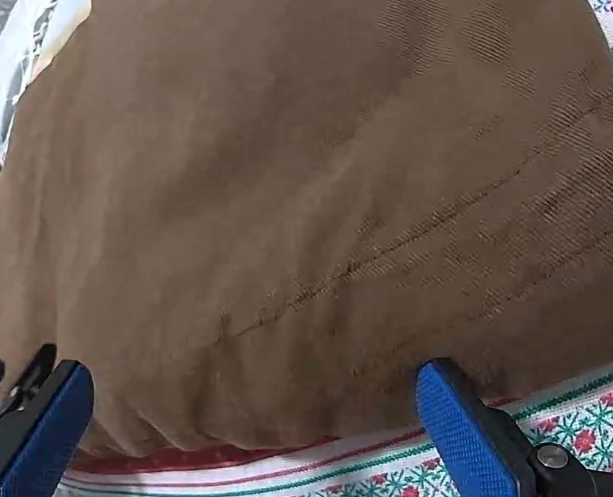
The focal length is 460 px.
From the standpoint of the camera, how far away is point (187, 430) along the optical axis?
0.20 meters

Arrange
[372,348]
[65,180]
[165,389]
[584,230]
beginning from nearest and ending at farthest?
[584,230]
[372,348]
[165,389]
[65,180]

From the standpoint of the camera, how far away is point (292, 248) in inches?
6.22

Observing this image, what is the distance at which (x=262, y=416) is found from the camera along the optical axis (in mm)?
173

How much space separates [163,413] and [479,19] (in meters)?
0.21

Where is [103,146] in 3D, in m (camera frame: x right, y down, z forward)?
(-0.125, -0.064, 0.259)

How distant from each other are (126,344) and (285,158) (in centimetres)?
12.2

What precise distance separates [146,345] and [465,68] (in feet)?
0.58

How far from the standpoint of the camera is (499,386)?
131 mm

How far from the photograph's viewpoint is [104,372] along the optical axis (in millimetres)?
219

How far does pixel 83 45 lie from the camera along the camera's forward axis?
0.31 m

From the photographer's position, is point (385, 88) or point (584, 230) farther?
point (385, 88)

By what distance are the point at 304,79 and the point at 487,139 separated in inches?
3.01

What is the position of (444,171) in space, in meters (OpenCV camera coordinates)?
(0.041, -0.022, 0.129)

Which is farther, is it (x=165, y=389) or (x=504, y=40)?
(x=165, y=389)

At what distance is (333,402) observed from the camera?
158 millimetres

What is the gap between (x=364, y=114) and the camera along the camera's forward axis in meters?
0.15

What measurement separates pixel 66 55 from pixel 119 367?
287 millimetres

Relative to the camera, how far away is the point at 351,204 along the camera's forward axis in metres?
0.15

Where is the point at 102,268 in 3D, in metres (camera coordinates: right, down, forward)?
(-0.111, 0.011, 0.232)

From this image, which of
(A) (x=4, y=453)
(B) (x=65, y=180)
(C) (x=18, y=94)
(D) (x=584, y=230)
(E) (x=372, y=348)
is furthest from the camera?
(C) (x=18, y=94)

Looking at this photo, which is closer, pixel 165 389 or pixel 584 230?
pixel 584 230
